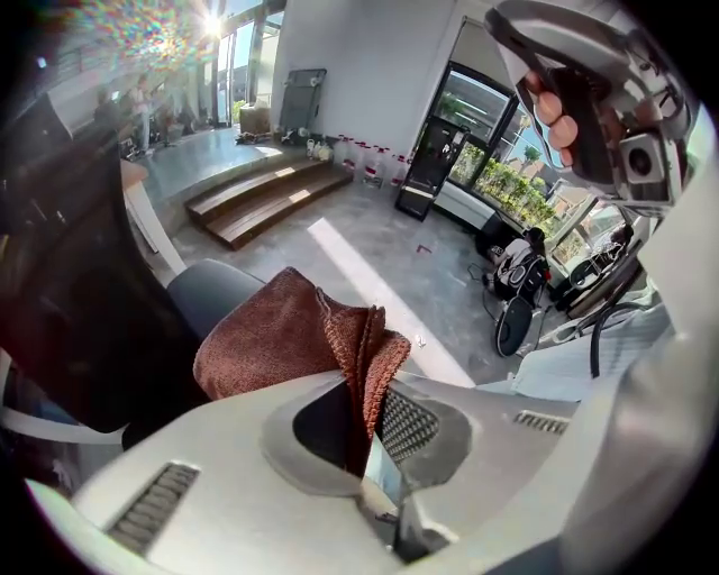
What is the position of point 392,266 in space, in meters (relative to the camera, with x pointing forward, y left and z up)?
(1.326, -0.264, 0.169)

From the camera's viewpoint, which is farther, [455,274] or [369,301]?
[455,274]

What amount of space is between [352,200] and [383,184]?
2.226 feet

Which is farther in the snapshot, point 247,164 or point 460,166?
point 460,166

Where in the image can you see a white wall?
(360, 69)

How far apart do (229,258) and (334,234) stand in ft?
2.734

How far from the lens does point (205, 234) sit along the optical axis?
1.082 metres

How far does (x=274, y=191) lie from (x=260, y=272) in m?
0.961

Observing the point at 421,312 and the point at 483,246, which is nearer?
the point at 421,312

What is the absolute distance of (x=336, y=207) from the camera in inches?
65.27

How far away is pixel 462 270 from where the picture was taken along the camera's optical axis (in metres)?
1.543

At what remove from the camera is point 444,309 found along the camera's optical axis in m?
1.200

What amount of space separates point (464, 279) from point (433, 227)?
0.775 m

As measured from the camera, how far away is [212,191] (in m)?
1.117

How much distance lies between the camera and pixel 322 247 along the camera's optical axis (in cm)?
128.0

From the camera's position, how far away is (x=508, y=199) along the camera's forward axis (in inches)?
81.27

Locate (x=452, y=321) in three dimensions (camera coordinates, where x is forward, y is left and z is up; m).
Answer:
(1.151, -0.682, -0.249)

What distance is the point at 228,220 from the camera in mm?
1100
